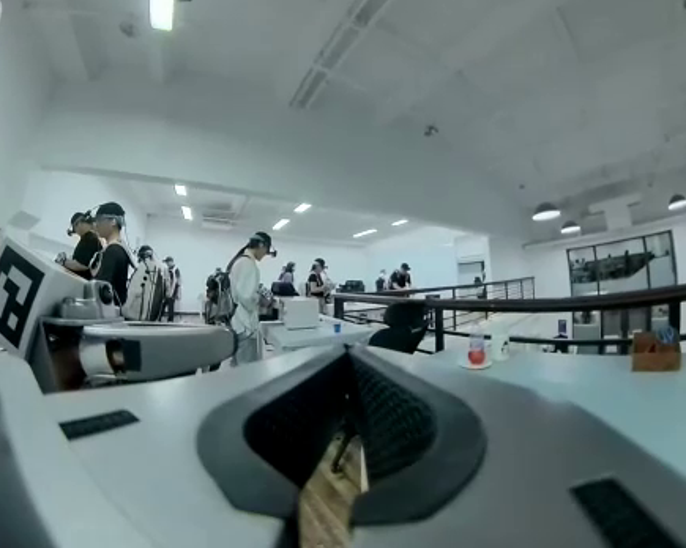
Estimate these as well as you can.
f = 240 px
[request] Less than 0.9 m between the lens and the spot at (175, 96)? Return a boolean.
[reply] false
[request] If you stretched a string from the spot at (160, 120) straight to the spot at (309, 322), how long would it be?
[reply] Roughly 2.67 m.
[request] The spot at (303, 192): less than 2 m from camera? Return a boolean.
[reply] false
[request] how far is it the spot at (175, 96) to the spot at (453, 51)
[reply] About 3.14 m apart.
